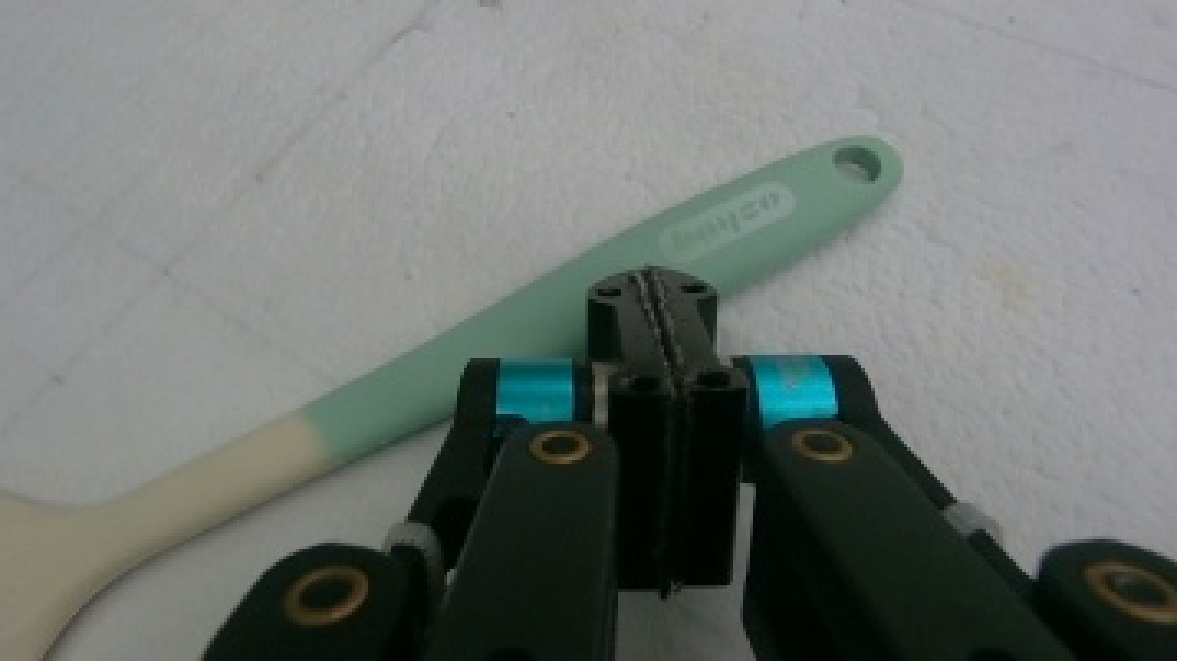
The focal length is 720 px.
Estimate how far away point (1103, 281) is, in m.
0.11
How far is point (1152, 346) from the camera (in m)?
0.10
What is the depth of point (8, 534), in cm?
10.5
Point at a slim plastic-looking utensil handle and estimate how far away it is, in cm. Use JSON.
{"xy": [744, 228], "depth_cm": 11.6}
